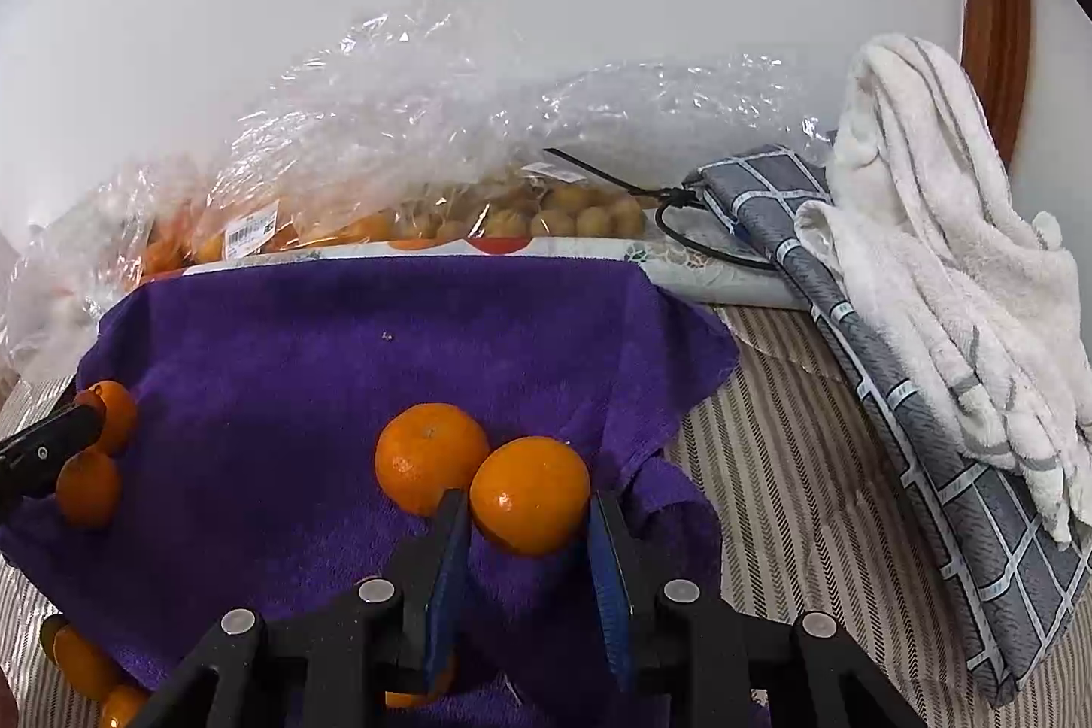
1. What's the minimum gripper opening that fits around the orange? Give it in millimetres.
30
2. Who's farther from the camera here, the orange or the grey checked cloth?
grey checked cloth
